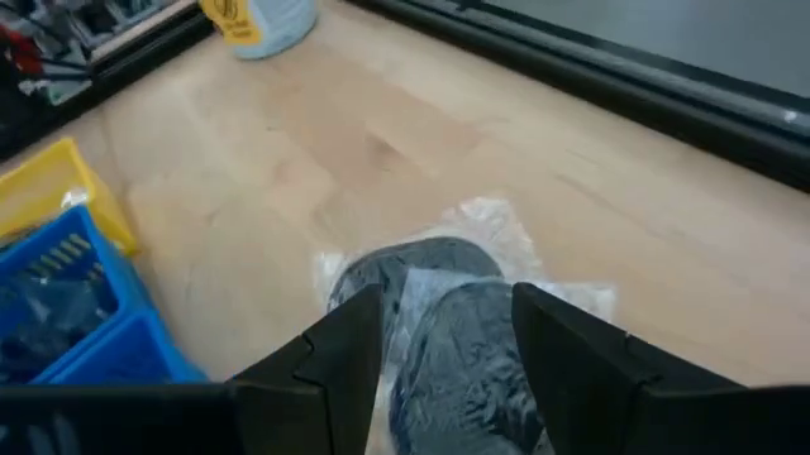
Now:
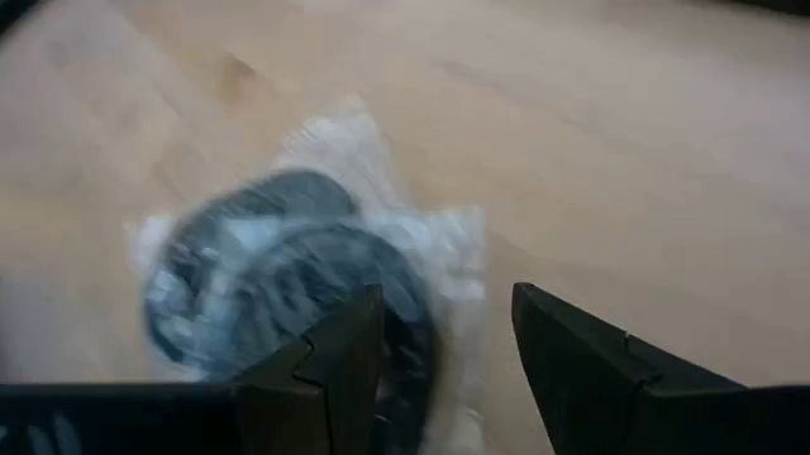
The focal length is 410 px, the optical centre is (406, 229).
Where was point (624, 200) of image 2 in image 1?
[705, 293]
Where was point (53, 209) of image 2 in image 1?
[216, 233]
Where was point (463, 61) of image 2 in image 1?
[578, 176]
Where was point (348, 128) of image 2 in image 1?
[488, 211]
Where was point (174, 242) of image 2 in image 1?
[356, 277]
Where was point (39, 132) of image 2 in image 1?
[193, 167]
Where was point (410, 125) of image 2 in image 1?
[539, 217]
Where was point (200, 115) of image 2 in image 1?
[352, 179]
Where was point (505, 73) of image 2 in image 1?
[612, 192]
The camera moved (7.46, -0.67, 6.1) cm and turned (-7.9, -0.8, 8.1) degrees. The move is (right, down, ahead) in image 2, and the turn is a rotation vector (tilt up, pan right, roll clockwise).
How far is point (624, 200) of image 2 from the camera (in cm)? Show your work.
Same point in image 1: (705, 293)
Lens distortion: small
Without the rotation = (705, 293) rotated by (7.9, 0.8, -8.1) degrees = (714, 193)
Parallax in x = 714 - 624 = 90 px
Pixels from centre = 714 - 406 = 308 px
Depth = (focal length · move right - pixels from centre · move ahead) / parallax = (410 · 7.46 - 308 · 6.1) / 90 = (3058.6 - 1878.8) / 90 = 1179.8 / 90 = 13.1 cm
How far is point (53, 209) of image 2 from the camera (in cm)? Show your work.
Same point in image 1: (216, 233)
Lens distortion: small
Without the rotation = (216, 233) rotated by (7.9, 0.8, -8.1) degrees = (221, 203)
Parallax in x = 221 - 53 = 168 px
Pixels from centre = 221 - 406 = -185 px
Depth = (focal length · move right - pixels from centre · move ahead) / parallax = (410 · 7.46 - (-185) · 6.1) / 168 = (3058.6 - (-1128.5)) / 168 = 4187.1 / 168 = 24.9 cm
